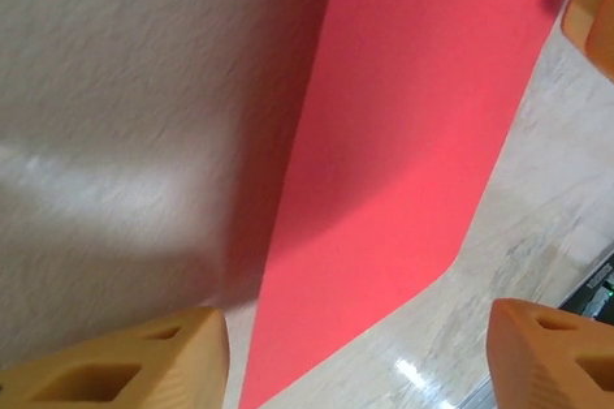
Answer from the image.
Operator: left or right to line up w/ the paper near (445, 63)?
Robot: right
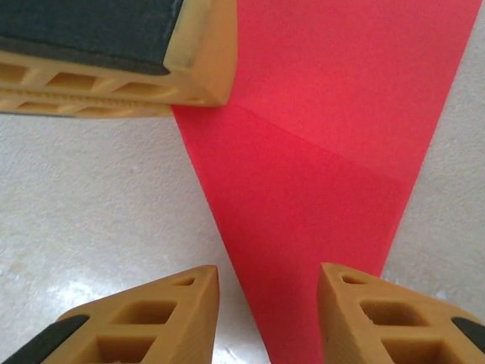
Operator: left or right to line up w/ the paper near (336, 129)?
Robot: right
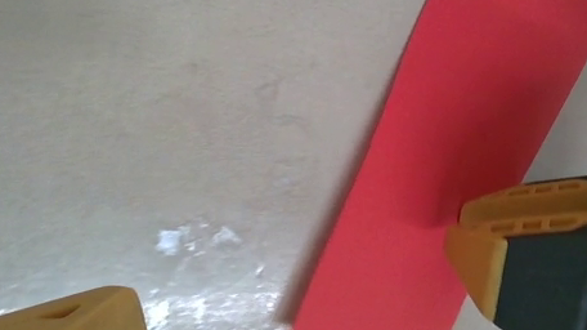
Operator: left or right to line up w/ the red paper near (478, 123)?
Robot: right
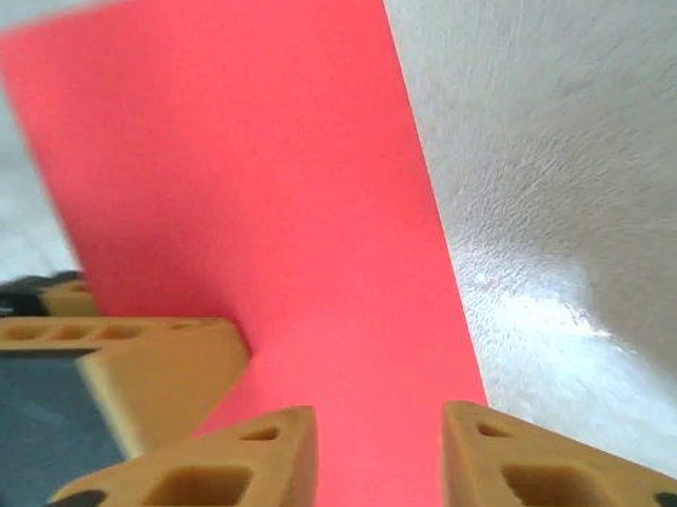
Operator: left or right to line up w/ the red paper near (237, 172)?
Robot: left
